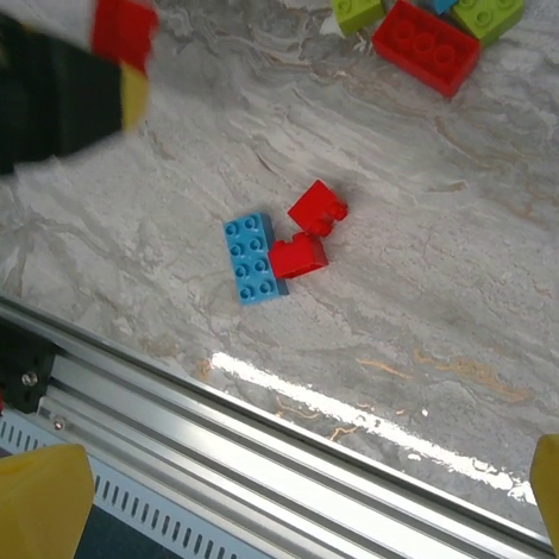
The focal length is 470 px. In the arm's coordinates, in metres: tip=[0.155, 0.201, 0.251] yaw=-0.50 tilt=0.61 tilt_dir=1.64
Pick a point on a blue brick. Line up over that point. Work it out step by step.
Blue brick: at (250, 238)
Where the gripper would land: (432, 355)
Gap right in the picture ≈ -0.124 m
Gap up in the picture ≈ 0.086 m
Picture right, in the arm's axes = (cos(yaw), sin(yaw)) = (cos(-0.50), sin(-0.50)) = (0.878, -0.479)
Picture up, in the arm's axes = (-sin(yaw), cos(yaw)) = (0.479, 0.878)
Move = gap right · picture right + gap up · picture up = -0.124 · (0.878, -0.479) + 0.086 · (0.479, 0.878) = (-0.068, 0.135) m
New position = tip + move = (0.155, 0.201) + (-0.068, 0.135) = (0.087, 0.336) m
Length of the move = √((-0.068)² + 0.135²) = 0.151 m
Lined up to begin with (within 0.02 m)? 0.151 ≥ 0.02, so no
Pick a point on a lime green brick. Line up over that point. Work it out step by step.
Lime green brick: at (488, 18)
Where the gripper would land: (432, 355)
Gap right in the picture ≈ 0.045 m
Gap up in the picture ≈ 0.209 m
Picture right, in the arm's axes = (cos(yaw), sin(yaw)) = (cos(-0.50), sin(-0.50)) = (0.878, -0.479)
Picture up, in the arm's axes = (-sin(yaw), cos(yaw)) = (0.479, 0.878)
Move = gap right · picture right + gap up · picture up = 0.045 · (0.878, -0.479) + 0.209 · (0.479, 0.878) = (0.140, 0.162) m
New position = tip + move = (0.155, 0.201) + (0.140, 0.162) = (0.295, 0.363) m
Length of the move = √(0.140² + 0.162²) = 0.214 m
Lined up to begin with (within 0.02 m)? 0.214 ≥ 0.02, so no
